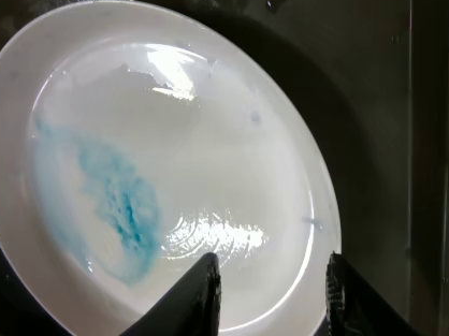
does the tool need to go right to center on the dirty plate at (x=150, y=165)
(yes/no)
No.
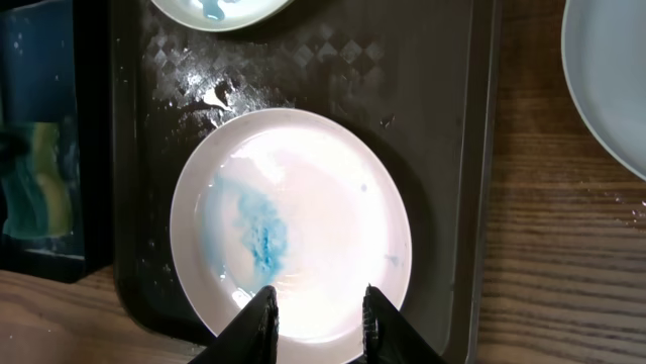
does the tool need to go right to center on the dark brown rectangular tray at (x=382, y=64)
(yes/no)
Yes.
